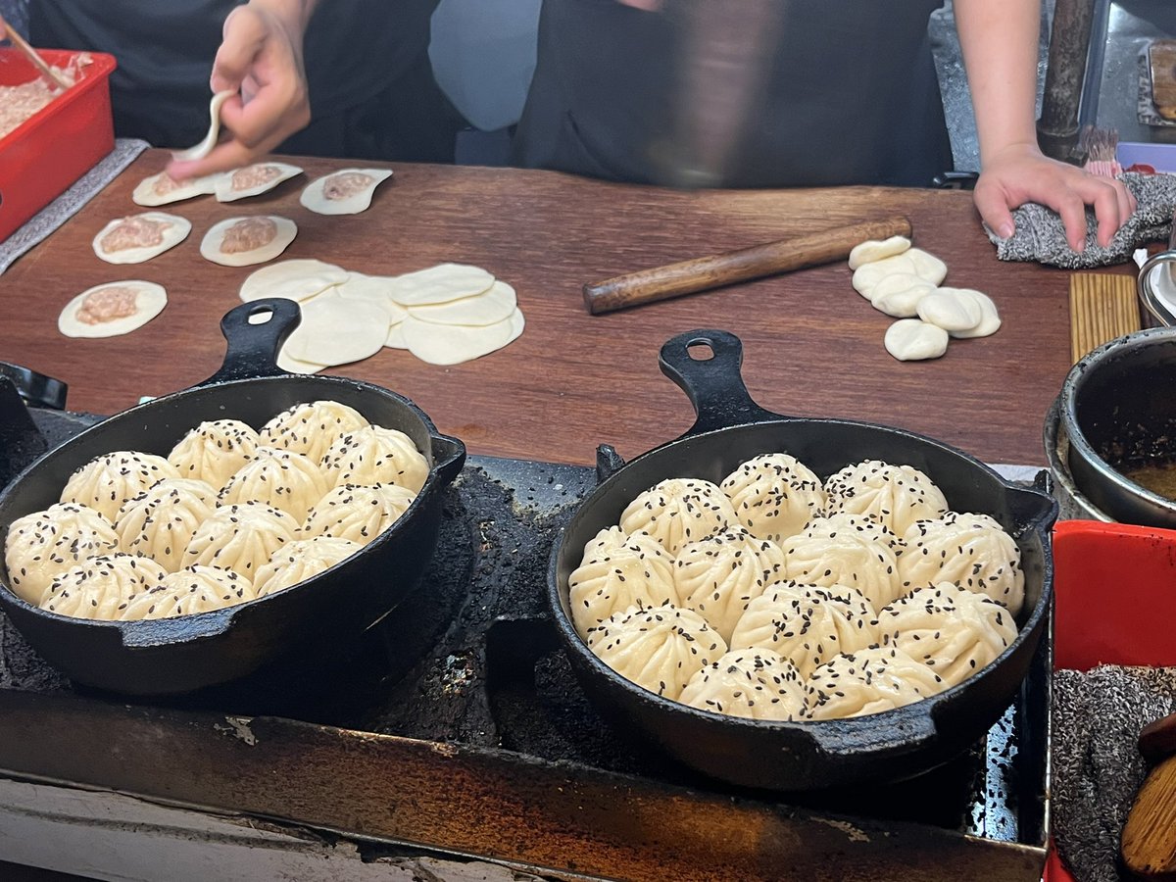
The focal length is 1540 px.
<question>The round dough disc at [459, 339] or the filled dumpling at [657, 647], farther from camera?
[A] the filled dumpling
[B] the round dough disc</question>
<answer>B</answer>
<question>Which is bigger, really: the round dough disc at [459, 339] or the filled dumpling at [657, 647]?
[A] the round dough disc
[B] the filled dumpling</question>
<answer>A</answer>
<question>what length is the wooden rolling pin at [736, 265]
[A] 0.58 m
[B] 0.29 m</question>
<answer>B</answer>
<question>For a two-finger grasp, how wide is the wooden rolling pin at [736, 265]?
[A] 0.06 m
[B] 0.03 m</question>
<answer>B</answer>
